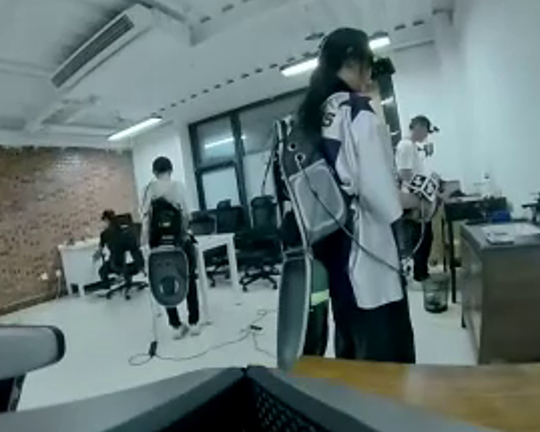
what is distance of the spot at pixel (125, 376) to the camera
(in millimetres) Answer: Roughly 1800 mm from the viewpoint.
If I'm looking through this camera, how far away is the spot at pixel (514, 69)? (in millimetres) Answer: The camera is 1434 mm from the spot at pixel (514, 69).
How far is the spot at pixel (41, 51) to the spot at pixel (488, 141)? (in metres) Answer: It's about 4.230 m.
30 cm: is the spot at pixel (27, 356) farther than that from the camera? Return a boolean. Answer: false
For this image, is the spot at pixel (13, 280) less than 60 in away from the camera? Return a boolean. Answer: false
